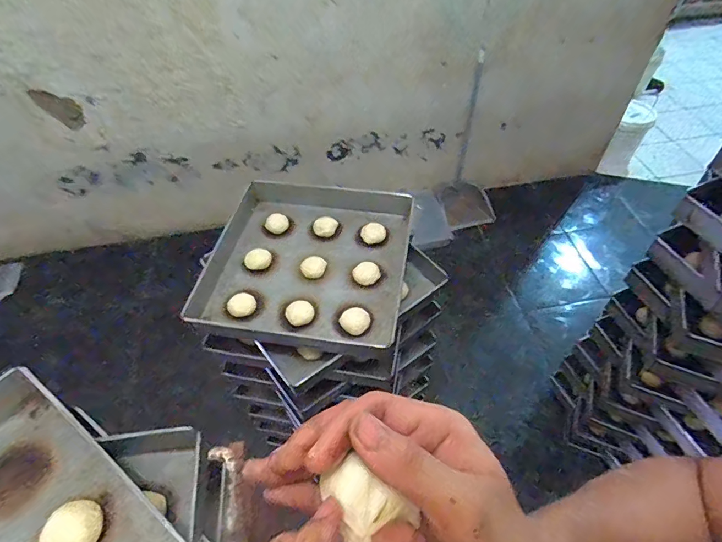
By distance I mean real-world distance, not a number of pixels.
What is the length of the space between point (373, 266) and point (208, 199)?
1.336m

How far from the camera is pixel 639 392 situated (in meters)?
1.089

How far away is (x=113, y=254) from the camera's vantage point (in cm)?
207.4

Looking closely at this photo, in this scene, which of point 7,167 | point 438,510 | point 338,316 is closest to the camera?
point 438,510

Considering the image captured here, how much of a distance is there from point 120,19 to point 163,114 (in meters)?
0.351

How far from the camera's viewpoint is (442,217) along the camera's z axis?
2.091 metres

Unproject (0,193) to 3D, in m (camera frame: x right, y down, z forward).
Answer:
(-1.483, -0.321, 1.767)

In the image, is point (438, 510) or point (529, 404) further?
point (529, 404)

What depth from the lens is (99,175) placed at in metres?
1.821

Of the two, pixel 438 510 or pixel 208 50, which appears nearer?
pixel 438 510

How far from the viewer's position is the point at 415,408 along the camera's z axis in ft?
0.758

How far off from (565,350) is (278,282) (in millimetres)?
1015

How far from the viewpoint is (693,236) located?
868 millimetres

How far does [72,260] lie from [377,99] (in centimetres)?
159.6

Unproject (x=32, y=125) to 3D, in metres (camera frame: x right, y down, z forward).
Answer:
(-1.240, -0.550, 1.622)

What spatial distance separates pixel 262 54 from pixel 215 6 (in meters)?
0.217

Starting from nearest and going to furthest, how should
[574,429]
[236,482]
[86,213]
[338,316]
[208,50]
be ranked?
[236,482]
[338,316]
[574,429]
[208,50]
[86,213]

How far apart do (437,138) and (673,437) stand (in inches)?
56.74

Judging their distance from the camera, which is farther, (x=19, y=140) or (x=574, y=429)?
(x=19, y=140)

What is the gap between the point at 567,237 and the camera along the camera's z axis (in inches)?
79.51

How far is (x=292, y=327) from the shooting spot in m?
0.866

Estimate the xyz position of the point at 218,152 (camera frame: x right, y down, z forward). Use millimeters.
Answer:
(-623, -515, 1874)

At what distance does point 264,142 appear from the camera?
1.884 metres
